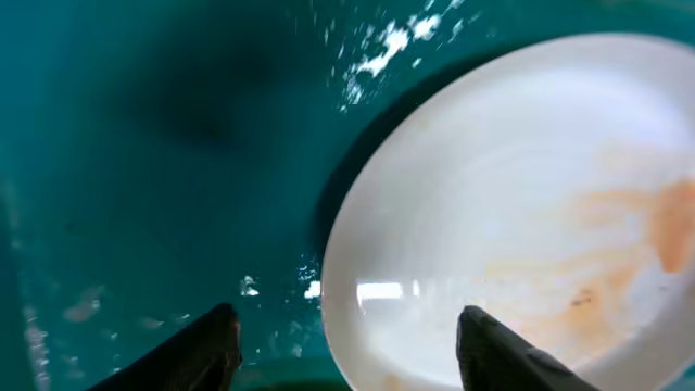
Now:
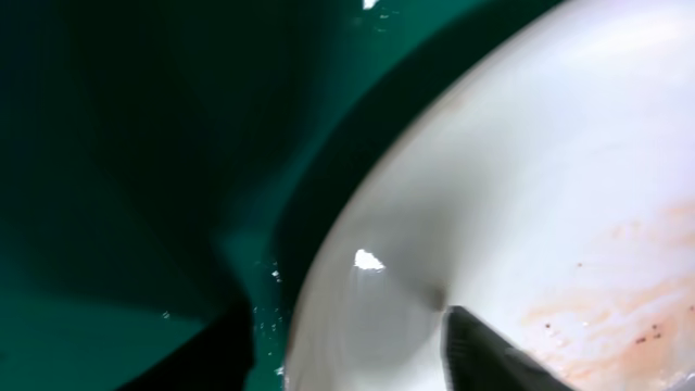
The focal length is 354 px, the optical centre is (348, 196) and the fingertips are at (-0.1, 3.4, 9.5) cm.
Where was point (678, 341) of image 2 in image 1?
[605, 306]
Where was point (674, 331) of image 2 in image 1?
[600, 297]
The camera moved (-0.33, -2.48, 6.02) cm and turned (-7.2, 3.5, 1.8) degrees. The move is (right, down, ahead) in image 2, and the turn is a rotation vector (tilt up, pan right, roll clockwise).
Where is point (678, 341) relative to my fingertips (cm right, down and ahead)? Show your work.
Match in image 1: (605, 306)
Lens distortion: small
Corrected for the turn = (605, 306) rotated by (7.2, -3.5, -1.8) degrees = (569, 248)
Disparity in x = 569 - 678 = -109 px
Pixels from centre = 569 - 348 = 221 px
Depth = (focal length · move right - pixels from centre · move ahead) / disparity = (354 · (-0.33) - 221 · 6.02) / (-109) = (-116.82 - 1330.42) / (-109) = -1447.24 / (-109) = 13.3 cm
Right of the camera = (x - centre x) · depth / focal length = (678 - 348) · 13.3 / 354 = 12.4 cm
Down from the camera = (y - centre y) · depth / focal length = (341 - 196) · 13.3 / 354 = 5.4 cm
Offset = (right, down, depth) - fingertips = (12.4, 5.4, 13.3) - (-0.1, 3.4, 9.5) = (12.5, 2.0, 3.8) cm
Between the fingers? no
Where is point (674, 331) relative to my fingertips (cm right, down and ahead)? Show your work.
Match in image 1: (600, 297)
Lens distortion: small
Corrected for the turn = (600, 297) rotated by (7.2, -3.5, -1.8) degrees = (565, 240)
Disparity in x = 565 - 674 = -109 px
Pixels from centre = 565 - 348 = 217 px
Depth = (focal length · move right - pixels from centre · move ahead) / disparity = (354 · (-0.33) - 217 · 6.02) / (-109) = (-116.82 - 1306.34) / (-109) = -1423.16 / (-109) = 13.1 cm
Right of the camera ≈ 12.2 cm
Down from the camera ≈ 5.1 cm
Offset = (right, down, depth) - fingertips = (12.2, 5.1, 13.1) - (-0.1, 3.4, 9.5) = (12.3, 1.7, 3.6) cm
Between the fingers? no
